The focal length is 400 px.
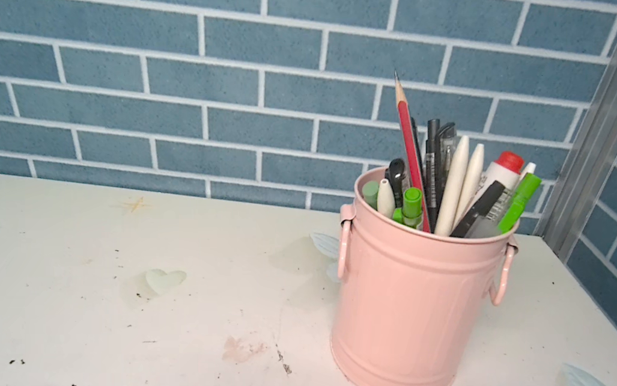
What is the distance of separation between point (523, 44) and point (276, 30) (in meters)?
0.244

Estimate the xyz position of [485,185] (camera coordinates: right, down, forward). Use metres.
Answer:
(0.090, -0.002, 0.212)

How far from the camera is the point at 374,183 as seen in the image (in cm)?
26.3

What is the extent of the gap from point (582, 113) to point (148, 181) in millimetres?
499

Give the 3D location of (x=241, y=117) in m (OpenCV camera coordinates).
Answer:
(-0.077, -0.077, 0.483)

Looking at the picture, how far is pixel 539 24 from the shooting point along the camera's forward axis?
1.387 feet

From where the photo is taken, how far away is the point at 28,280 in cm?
31.9

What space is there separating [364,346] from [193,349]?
12.1 centimetres

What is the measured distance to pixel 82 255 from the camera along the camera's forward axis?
0.359 meters

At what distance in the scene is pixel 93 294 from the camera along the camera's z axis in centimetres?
31.4

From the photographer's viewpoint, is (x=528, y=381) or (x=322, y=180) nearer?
(x=528, y=381)

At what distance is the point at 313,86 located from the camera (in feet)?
1.515

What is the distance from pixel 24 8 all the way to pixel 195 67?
0.190 m

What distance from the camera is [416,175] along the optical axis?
234 mm

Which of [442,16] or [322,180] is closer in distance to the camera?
[442,16]

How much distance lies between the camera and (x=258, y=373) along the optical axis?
0.262 m

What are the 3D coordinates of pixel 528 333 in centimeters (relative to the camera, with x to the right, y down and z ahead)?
(18.6, 11.1, 33.3)

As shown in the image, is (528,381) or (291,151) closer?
(528,381)

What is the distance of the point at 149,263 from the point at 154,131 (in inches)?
7.55

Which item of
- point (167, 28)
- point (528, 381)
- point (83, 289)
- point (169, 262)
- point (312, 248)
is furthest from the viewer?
point (167, 28)

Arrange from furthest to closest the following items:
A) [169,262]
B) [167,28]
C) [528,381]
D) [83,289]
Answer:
[167,28] → [169,262] → [83,289] → [528,381]

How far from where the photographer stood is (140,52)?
18.47 inches

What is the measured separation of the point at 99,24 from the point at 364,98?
295 millimetres
